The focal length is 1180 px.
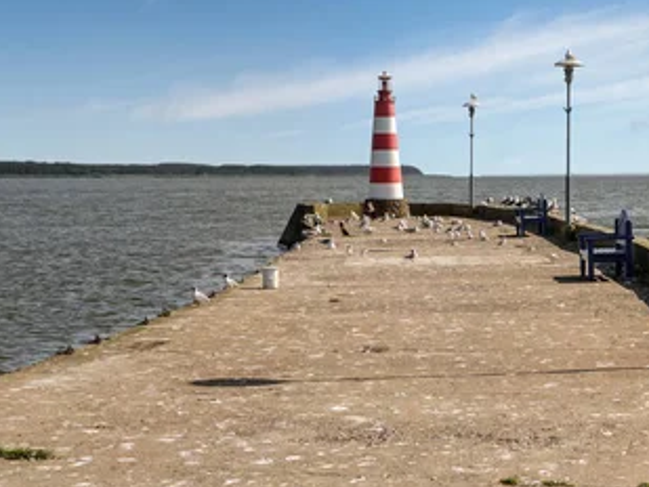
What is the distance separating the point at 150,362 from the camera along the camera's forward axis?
1452cm

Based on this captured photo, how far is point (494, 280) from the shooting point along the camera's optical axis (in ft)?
78.6

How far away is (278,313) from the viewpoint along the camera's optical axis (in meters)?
19.2

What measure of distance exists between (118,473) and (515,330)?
846 centimetres

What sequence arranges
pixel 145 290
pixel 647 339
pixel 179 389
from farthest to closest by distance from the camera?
pixel 145 290
pixel 647 339
pixel 179 389

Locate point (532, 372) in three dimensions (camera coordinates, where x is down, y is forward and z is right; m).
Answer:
(1.45, 13.05, 2.33)

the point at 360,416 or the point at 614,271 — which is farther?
the point at 614,271

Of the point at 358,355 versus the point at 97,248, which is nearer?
the point at 358,355

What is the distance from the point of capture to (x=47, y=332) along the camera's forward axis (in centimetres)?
2609

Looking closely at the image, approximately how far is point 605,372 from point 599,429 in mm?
2787

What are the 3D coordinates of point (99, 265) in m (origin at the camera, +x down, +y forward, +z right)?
(0.83, 45.08, -8.42)

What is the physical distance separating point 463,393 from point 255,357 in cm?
355

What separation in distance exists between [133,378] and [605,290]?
10620 mm

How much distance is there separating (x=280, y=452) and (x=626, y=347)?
20.9ft

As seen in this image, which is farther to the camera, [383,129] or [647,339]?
[383,129]

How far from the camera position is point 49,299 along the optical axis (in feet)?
109

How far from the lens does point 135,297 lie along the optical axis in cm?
3334

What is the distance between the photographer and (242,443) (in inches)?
393

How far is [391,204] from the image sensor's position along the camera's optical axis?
51202 millimetres

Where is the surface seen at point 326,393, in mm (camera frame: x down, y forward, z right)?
(1552, 12171, 24)

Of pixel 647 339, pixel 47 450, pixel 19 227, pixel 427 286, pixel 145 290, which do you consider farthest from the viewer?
pixel 19 227

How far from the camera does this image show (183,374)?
13.6m

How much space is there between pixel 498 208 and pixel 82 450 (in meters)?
42.3
